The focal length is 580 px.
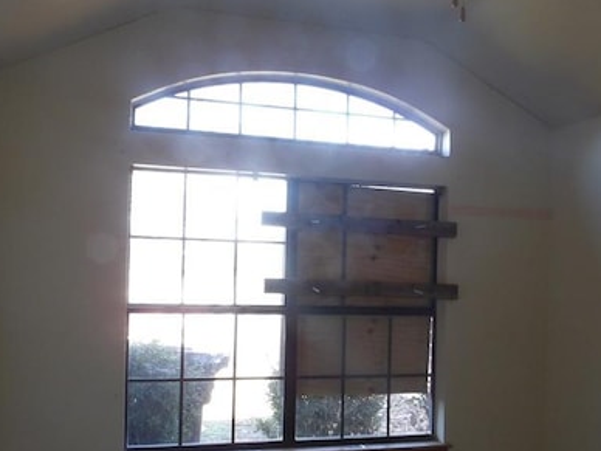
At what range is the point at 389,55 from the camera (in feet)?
11.9

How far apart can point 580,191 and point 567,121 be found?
462mm

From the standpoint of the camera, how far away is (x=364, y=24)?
11.5 ft

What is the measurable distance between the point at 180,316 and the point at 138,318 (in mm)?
227

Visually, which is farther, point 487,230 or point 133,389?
point 487,230

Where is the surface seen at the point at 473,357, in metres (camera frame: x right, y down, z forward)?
(1.10, 0.84, 3.59)

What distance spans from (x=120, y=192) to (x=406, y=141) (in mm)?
1770

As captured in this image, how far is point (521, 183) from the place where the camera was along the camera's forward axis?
3.81 m

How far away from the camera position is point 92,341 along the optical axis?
2989 mm

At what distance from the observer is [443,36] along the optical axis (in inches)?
140

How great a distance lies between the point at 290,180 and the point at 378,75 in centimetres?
85

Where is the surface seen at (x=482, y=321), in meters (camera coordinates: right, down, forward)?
(1.17, 0.62, 3.64)

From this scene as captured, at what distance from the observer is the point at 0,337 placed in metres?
2.88

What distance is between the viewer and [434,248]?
12.1 feet

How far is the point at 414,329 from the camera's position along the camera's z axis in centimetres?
361

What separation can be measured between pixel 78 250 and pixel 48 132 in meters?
0.63

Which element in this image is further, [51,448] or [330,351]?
[330,351]

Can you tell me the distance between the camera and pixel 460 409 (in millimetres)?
3527

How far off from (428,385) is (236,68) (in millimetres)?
2254

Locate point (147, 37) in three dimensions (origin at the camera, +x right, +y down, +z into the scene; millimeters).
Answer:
(-830, -1008, 3245)
